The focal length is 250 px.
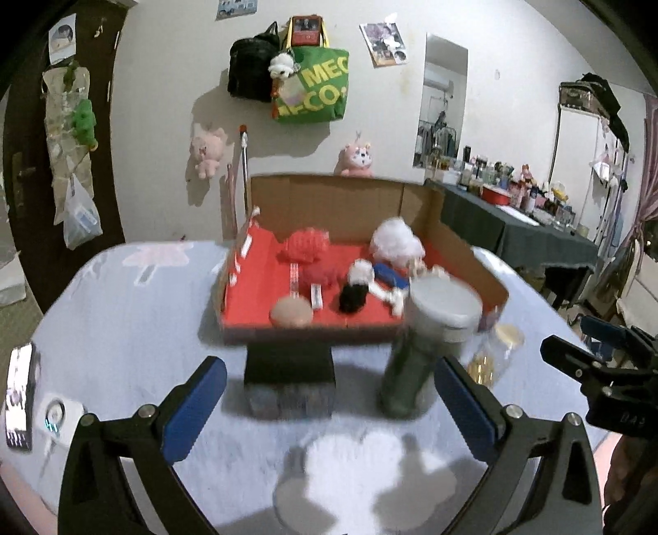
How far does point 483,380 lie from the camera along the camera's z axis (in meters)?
0.220

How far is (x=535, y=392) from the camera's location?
0.716 feet

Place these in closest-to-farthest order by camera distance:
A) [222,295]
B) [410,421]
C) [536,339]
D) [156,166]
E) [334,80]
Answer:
[410,421] → [222,295] → [536,339] → [334,80] → [156,166]

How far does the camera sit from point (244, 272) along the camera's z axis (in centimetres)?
33.7

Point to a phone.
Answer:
(18,397)

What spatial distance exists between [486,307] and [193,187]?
4.574 feet

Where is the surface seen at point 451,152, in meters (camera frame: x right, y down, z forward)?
(0.724, -0.793, 1.221)

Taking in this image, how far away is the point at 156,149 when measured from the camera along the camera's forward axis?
3.201ft

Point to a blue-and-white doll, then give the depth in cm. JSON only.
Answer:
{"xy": [391, 277], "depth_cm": 38.2}

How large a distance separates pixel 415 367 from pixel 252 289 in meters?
0.230

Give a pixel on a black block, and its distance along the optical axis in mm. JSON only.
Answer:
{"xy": [287, 378], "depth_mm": 171}

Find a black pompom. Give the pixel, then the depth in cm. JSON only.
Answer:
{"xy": [353, 298], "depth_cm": 31.5}

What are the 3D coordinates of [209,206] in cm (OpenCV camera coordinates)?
(-66.0, -43.4, 123.2)

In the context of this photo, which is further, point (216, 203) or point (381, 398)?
point (216, 203)

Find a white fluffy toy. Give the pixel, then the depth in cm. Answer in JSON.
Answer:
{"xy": [397, 241], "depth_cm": 41.6}

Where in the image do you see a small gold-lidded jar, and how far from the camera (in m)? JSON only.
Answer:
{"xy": [498, 353], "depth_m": 0.202}

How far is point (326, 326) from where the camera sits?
0.821 ft

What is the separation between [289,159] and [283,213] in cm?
88.7

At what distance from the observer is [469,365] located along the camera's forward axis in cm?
24.6

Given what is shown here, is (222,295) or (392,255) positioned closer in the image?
(222,295)

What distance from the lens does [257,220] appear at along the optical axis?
0.446 metres

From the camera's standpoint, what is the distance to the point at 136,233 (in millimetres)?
1216

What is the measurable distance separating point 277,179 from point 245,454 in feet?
1.339
